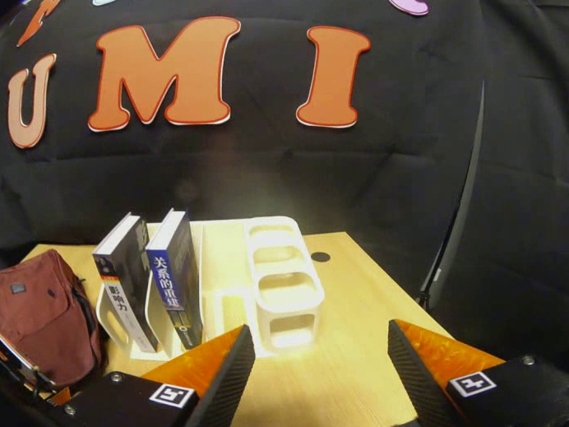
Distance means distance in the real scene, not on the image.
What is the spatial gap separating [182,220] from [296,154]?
35.3 cm

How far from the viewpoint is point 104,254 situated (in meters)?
0.271

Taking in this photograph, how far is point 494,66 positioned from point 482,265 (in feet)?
2.445

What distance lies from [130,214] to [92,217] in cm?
36.0

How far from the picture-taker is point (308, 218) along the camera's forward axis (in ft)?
2.480

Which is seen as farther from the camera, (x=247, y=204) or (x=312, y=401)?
(x=247, y=204)

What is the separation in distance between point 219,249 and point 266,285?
0.168m

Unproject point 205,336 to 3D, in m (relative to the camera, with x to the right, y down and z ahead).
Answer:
(-0.156, 0.263, 0.434)

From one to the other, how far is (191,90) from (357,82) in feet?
1.293

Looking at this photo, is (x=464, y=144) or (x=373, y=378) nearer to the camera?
(x=373, y=378)

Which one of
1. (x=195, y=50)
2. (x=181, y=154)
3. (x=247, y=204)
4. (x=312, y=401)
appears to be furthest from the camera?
(x=247, y=204)

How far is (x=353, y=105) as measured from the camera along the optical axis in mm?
592

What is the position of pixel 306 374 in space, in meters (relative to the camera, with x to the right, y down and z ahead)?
(0.029, 0.297, 0.353)

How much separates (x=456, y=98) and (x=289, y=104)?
20.58 inches

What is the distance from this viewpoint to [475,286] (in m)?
0.707

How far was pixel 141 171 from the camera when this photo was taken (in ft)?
1.923

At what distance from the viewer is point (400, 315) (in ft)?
1.550

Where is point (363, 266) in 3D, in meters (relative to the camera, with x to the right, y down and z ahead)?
(0.205, 0.159, 0.652)

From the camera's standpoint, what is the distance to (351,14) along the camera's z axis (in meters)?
0.455

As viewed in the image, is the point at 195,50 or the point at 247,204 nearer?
the point at 195,50

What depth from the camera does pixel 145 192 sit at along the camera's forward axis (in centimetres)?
61.9

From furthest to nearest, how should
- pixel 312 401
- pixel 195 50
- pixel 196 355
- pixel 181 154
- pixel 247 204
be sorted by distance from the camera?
pixel 247 204
pixel 181 154
pixel 195 50
pixel 312 401
pixel 196 355

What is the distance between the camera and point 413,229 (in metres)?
0.828
